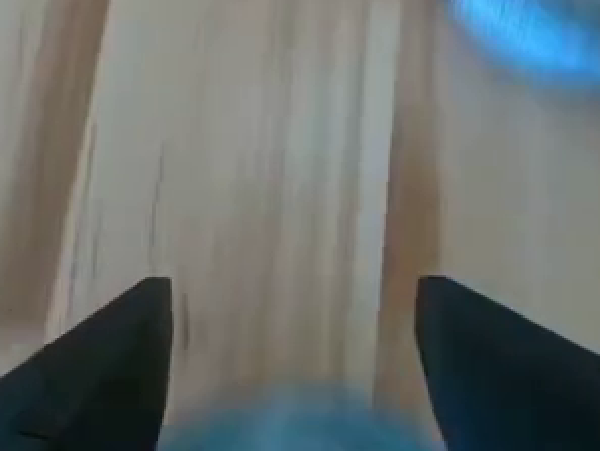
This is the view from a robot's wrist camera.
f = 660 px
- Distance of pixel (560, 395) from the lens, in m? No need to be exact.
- About 0.07 metres.
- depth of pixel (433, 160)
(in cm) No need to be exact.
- About 19 centimetres.
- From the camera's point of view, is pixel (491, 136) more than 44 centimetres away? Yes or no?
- No.
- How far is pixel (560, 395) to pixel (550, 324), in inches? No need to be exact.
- About 5 inches.
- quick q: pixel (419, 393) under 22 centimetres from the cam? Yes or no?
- Yes.
